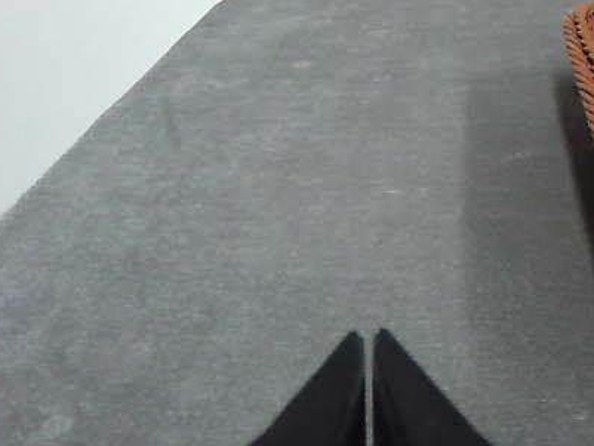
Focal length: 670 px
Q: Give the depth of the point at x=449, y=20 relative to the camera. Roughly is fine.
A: 591 mm from the camera.
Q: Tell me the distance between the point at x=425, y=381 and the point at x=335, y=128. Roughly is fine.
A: About 355 mm apart.
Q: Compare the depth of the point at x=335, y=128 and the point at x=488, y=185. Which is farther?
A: the point at x=335, y=128
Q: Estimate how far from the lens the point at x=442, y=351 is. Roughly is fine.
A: About 274 mm from the camera.
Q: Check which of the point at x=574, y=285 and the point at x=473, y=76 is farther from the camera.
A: I'd go with the point at x=473, y=76.
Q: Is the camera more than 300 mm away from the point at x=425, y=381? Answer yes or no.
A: No.
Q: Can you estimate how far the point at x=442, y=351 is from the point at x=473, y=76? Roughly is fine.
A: Around 272 mm, point to point.
